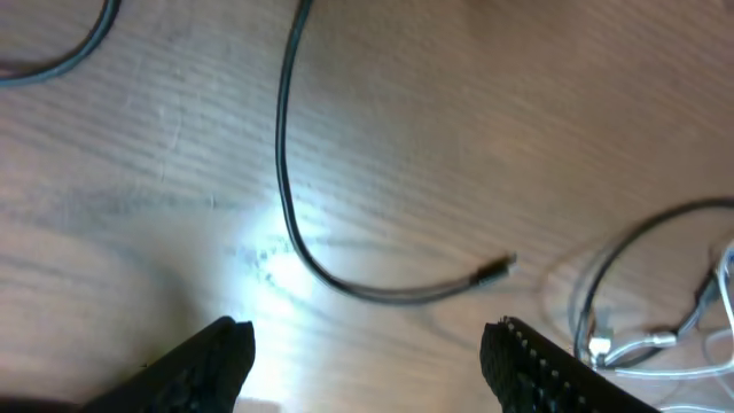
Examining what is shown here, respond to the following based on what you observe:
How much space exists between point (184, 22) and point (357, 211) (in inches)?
4.80

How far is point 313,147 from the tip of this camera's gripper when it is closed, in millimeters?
119

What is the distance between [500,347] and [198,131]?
0.527ft

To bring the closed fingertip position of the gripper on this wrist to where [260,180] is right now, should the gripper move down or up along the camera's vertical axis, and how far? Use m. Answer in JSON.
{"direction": "up", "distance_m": 0.048}

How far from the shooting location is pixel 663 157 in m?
0.224

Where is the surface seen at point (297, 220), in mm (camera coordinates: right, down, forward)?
(-41, 8, 211)

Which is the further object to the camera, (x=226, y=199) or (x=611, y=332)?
(x=611, y=332)

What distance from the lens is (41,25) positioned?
0.150 m

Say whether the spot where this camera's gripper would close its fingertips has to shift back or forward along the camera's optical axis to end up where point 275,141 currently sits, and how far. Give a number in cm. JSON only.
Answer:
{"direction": "forward", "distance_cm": 9.2}

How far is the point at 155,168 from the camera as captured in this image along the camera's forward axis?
18.5 cm

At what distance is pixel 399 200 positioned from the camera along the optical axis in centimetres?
21.3

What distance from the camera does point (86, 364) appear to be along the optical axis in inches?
9.54

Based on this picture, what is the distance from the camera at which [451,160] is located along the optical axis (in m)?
0.205

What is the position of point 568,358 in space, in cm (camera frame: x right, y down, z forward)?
(3.9, 3.0, 7.2)

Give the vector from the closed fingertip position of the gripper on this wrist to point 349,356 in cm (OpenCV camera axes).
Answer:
(-1.4, 7.6, 17.7)

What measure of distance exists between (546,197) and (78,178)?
0.256 m

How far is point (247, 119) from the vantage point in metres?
0.180

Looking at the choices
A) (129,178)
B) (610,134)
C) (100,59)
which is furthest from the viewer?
(610,134)

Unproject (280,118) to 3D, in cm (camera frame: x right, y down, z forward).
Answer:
(-4.3, -4.3, 18.2)

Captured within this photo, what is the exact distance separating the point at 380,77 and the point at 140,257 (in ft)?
0.541

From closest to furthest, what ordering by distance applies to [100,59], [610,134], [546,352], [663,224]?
[546,352] < [100,59] < [610,134] < [663,224]

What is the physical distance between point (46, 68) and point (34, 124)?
2.8 centimetres

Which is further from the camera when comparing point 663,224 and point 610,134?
point 663,224

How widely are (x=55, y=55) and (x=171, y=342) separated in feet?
0.577

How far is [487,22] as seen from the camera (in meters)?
0.173

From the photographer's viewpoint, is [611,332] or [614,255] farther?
[611,332]

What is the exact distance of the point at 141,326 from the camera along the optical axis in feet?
0.765
